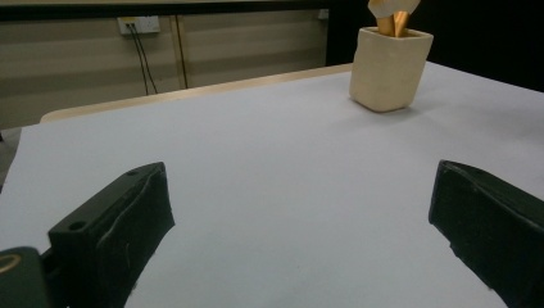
Judging by eye, the spot at (279, 281) is 0.192 m from the camera.
The estimated distance from the spot at (275, 170) to the spot at (72, 270) is 0.245 m.
From the spot at (59, 69) to the spot at (279, 281) it is 1.442 m.
The spot at (275, 170) lies at roughly 0.298 m from the camera.
Between the spot at (371, 69) and the spot at (30, 49), the more distant from the lens is the spot at (30, 49).
In camera coordinates, the spot at (72, 270) has a depth of 0.057 m.
In camera coordinates, the spot at (59, 69) has a depth of 1.198 m.
